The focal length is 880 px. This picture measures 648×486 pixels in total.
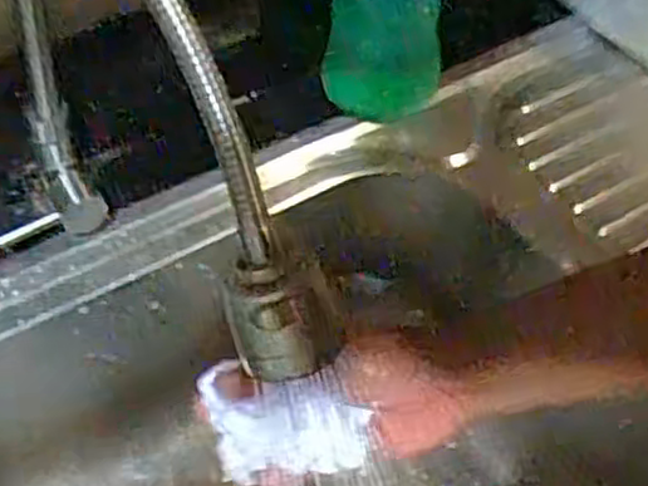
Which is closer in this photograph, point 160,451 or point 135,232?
point 135,232

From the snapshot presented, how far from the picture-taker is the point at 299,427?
18.75 inches

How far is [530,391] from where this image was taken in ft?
1.471

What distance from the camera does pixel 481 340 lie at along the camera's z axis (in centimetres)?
45.1

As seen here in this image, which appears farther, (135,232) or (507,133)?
(507,133)

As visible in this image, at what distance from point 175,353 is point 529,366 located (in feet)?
0.955

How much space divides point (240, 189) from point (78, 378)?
0.967ft

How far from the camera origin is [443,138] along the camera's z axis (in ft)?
2.184

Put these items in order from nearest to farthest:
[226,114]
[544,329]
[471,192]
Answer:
[226,114], [544,329], [471,192]

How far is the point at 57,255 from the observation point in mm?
558

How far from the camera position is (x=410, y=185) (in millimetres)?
639

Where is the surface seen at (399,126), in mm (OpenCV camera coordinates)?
(56, -87, 664)

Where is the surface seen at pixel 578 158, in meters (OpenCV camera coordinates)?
(0.185, -0.061, 0.663)

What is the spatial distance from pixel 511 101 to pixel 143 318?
33.0 centimetres

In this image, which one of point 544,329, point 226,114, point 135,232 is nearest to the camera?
point 226,114

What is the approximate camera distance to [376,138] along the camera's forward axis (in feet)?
2.146

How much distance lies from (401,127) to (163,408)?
279 mm

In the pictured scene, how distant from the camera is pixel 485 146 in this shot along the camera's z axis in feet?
2.170

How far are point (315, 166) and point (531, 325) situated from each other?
239mm

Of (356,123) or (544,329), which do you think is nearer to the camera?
(544,329)

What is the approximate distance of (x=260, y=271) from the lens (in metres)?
0.388

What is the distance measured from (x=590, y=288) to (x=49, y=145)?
0.319 m

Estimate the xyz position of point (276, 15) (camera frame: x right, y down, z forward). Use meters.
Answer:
(-0.038, -0.181, 0.701)
